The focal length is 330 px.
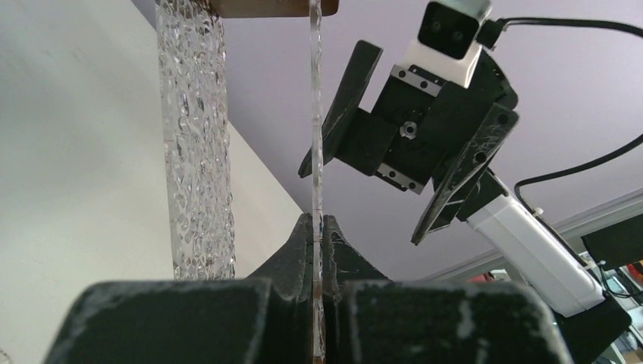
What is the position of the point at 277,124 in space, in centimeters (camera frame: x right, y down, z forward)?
(-10.1, -12.9, 71.8)

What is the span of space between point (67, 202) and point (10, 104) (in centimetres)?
12.4

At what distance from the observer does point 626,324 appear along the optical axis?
35.3 cm

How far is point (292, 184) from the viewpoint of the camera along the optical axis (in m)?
0.770

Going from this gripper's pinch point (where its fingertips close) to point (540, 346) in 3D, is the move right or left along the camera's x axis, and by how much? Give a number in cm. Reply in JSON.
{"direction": "right", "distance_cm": 2.2}

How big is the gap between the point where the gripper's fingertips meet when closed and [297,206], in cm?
59.3

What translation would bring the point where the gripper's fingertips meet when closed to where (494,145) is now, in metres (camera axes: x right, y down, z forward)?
(0.125, -0.045, 0.084)

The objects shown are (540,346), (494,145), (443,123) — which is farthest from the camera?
(443,123)

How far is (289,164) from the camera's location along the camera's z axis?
756mm

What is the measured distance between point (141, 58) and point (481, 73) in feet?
1.779

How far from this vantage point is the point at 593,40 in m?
0.557

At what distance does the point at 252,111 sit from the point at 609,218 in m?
0.766

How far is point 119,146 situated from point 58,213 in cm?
12.8

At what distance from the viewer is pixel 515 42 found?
1.897ft

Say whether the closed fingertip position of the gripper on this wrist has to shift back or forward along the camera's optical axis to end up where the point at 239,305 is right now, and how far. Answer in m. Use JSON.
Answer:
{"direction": "back", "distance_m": 0.117}

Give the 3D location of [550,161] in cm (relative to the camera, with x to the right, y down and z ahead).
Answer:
(45.9, -4.3, 65.4)

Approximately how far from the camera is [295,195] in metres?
0.777

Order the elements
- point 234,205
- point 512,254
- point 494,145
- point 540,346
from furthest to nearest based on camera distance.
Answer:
point 234,205, point 512,254, point 494,145, point 540,346

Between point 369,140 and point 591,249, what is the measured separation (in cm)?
76.4

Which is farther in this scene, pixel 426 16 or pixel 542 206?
pixel 542 206

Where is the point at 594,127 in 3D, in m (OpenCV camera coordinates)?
(0.516, -0.107, 0.612)

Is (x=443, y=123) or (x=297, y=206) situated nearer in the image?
(x=443, y=123)

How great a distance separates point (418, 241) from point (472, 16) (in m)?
0.164

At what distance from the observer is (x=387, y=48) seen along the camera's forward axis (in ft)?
2.023

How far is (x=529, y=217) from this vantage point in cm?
36.2

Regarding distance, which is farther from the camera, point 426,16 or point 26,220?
point 26,220

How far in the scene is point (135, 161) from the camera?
44.3cm
